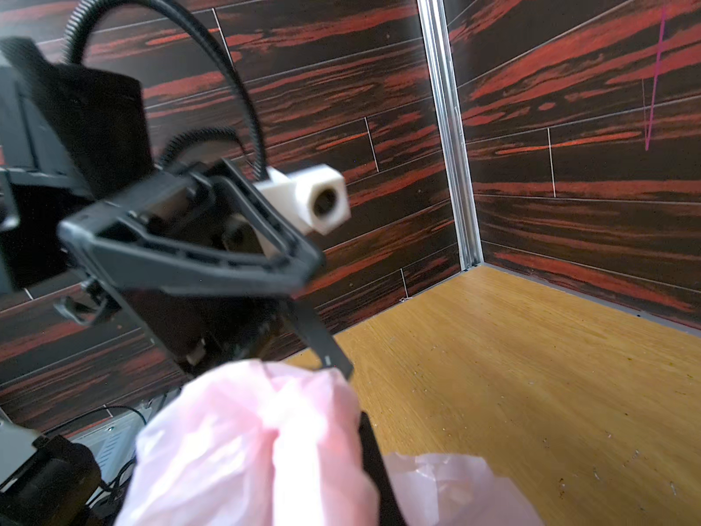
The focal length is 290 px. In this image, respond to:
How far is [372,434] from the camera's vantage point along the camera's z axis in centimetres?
8.3

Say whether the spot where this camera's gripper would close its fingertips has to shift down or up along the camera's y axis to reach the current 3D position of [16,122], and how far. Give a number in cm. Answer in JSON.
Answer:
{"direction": "up", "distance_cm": 11.5}

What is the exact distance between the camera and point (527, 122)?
507mm

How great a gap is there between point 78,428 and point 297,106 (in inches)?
29.00

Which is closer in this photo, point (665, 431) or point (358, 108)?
point (665, 431)

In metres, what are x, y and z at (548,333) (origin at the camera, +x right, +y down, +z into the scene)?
(0.299, 0.099, 0.447)

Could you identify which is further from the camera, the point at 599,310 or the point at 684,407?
the point at 599,310

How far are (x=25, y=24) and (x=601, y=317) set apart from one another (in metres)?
0.959

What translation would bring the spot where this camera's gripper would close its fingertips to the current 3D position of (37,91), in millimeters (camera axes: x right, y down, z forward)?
(-142, -123, 38)

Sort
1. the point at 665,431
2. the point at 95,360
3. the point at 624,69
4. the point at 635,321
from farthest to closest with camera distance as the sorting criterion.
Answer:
the point at 95,360
the point at 635,321
the point at 624,69
the point at 665,431

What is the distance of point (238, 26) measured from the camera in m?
0.522

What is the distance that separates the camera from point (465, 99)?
2.058ft

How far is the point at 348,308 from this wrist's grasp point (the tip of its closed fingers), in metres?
0.622

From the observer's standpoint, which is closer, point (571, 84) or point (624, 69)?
point (624, 69)

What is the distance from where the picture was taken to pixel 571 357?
39.6cm

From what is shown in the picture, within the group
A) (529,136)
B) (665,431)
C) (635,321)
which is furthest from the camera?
(529,136)

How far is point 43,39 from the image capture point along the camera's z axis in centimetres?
44.8

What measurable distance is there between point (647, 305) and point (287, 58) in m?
0.716

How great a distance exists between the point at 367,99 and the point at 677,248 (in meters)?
0.550

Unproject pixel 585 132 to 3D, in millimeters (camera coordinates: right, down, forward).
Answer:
(342, -179, 428)

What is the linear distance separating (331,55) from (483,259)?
1.853 feet

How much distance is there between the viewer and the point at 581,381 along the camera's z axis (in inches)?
14.20

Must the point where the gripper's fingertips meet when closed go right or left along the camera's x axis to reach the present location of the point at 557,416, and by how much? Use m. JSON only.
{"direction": "right", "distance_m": 0.233}

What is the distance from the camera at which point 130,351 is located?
0.582 metres

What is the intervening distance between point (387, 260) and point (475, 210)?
24.2 centimetres

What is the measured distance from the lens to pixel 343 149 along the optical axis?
2.063 ft

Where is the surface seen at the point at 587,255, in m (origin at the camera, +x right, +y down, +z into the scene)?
(0.398, -0.013, 0.495)
